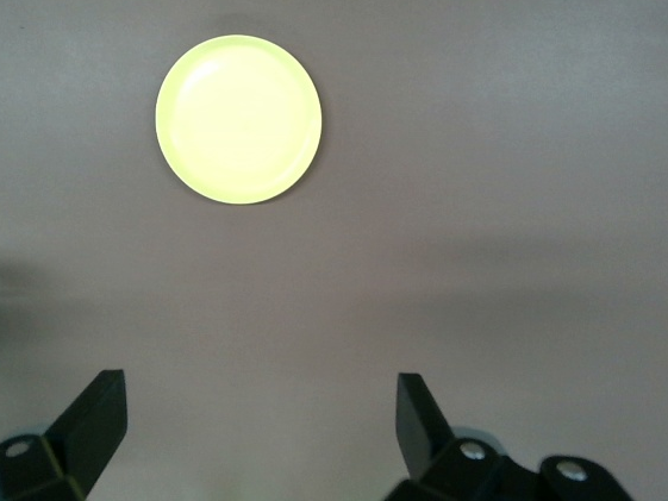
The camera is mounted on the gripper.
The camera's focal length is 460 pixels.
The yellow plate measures 18 cm across.
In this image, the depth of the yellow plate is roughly 52 cm.
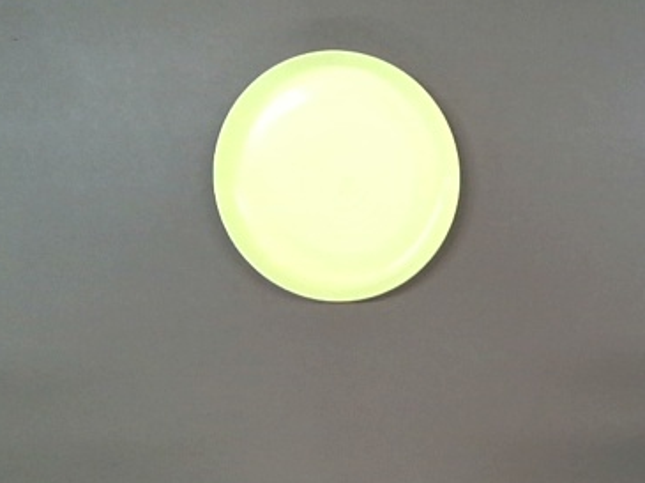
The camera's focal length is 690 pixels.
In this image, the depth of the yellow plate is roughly 52 cm.
